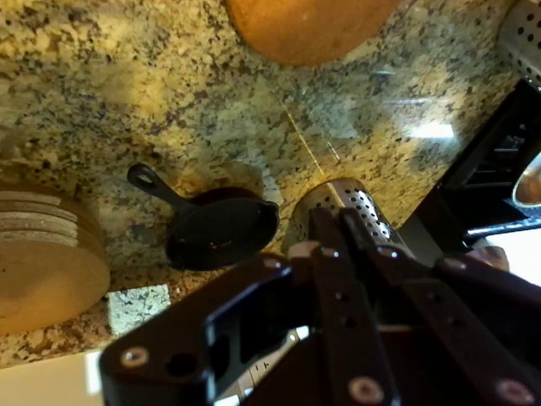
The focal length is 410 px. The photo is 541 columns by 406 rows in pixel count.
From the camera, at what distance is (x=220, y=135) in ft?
1.45

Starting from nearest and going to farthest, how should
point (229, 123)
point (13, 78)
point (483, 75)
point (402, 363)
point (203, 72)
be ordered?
point (402, 363), point (13, 78), point (203, 72), point (229, 123), point (483, 75)

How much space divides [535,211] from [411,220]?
22.0 centimetres

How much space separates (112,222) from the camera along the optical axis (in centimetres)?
47.6

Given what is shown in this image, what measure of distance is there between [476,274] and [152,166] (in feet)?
1.23

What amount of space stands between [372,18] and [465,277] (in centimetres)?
34.1

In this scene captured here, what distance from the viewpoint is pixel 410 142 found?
57.6cm

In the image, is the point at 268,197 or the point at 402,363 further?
the point at 268,197

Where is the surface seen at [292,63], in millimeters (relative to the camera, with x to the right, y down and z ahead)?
(21, -133, 395)

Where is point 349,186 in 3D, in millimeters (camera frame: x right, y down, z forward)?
(109, -23, 573)

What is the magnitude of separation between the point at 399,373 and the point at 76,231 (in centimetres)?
37.5

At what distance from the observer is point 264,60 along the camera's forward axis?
1.289 ft

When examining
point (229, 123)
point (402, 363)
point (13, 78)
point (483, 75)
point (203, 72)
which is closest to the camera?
point (402, 363)

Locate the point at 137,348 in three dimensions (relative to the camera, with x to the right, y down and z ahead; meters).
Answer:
(-0.028, 0.030, 0.086)

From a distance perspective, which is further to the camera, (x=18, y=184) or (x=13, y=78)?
(x=18, y=184)

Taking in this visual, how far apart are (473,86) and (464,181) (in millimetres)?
185

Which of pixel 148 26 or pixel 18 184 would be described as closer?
pixel 148 26

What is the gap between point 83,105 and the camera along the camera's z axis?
36.0cm

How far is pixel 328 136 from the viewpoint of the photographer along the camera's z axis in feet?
1.66

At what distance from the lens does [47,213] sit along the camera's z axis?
1.252 ft

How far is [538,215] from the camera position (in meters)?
0.75

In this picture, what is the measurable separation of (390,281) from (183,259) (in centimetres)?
46.2

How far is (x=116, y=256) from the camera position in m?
0.52
